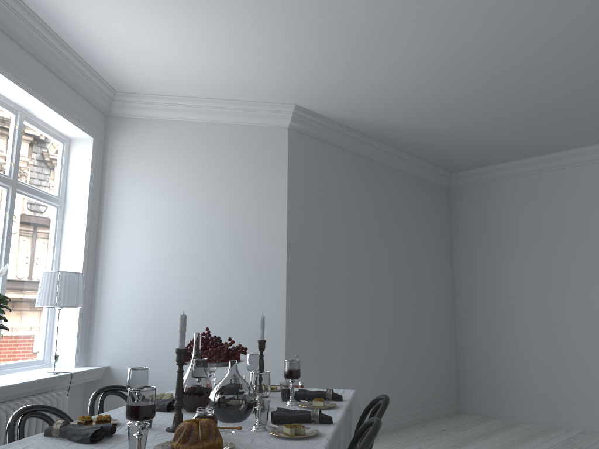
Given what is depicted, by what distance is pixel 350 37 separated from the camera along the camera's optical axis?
12.8ft

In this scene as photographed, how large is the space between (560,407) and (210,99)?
541 centimetres

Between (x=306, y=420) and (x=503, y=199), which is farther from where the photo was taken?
(x=503, y=199)

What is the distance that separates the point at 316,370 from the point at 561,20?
3.64m

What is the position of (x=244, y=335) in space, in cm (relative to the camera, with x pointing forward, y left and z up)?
(481, 51, -103)

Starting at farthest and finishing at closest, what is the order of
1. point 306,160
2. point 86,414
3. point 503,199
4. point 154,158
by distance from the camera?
1. point 503,199
2. point 306,160
3. point 154,158
4. point 86,414

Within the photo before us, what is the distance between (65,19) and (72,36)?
234 mm

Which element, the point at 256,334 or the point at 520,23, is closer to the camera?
the point at 520,23

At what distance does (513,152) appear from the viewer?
6.58m

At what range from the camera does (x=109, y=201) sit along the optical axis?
15.9 feet

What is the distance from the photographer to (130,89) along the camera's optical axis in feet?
15.8

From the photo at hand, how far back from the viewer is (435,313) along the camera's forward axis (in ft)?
22.8

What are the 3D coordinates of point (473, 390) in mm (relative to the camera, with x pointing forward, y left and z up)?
(7011, -2352, -2241)

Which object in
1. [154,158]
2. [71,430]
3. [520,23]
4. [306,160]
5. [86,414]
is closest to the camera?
[71,430]

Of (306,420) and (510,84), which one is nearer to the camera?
(306,420)

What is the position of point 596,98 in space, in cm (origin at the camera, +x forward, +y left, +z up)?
(495, -283, 120)

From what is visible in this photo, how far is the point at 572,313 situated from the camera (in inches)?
248

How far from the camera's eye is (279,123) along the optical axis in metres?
5.20

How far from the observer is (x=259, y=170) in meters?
5.11

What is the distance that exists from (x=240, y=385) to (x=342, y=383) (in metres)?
3.51

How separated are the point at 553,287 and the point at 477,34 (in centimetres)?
391

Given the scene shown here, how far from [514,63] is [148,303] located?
379cm

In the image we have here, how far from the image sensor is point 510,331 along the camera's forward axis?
6.78 m
